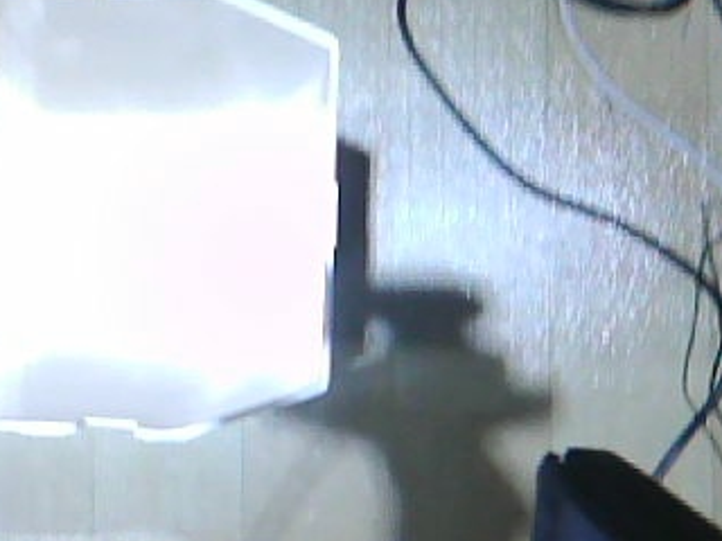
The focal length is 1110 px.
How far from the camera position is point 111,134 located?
26.72 inches

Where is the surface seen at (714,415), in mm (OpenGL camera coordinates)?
(291, -121, -979)

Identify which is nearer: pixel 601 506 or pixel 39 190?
pixel 601 506

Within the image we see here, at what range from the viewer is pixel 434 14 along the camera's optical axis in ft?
3.143

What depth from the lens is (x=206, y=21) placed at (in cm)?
48.5

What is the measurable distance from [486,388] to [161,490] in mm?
286

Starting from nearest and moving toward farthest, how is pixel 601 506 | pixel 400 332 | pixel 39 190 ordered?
pixel 601 506 → pixel 39 190 → pixel 400 332

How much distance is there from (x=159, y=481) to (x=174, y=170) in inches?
12.65

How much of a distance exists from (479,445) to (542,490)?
0.850 m

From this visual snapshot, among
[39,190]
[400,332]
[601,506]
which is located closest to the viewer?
[601,506]

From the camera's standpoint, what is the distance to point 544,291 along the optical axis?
3.173 ft

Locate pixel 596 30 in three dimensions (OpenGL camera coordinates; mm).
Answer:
(198, 203, -978)

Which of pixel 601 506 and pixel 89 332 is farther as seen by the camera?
pixel 89 332

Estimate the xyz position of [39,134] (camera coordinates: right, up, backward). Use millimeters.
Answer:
(-195, 83, -666)

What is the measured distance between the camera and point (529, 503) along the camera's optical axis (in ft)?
3.151

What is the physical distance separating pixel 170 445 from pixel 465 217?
31.6 cm

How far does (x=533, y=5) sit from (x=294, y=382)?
58.5 cm

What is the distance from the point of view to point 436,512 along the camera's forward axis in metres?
0.955

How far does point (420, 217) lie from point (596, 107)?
175 millimetres

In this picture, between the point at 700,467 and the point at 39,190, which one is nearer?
the point at 39,190

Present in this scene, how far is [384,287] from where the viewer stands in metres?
0.957

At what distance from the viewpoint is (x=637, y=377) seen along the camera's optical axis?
973 millimetres

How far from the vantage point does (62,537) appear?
0.918m
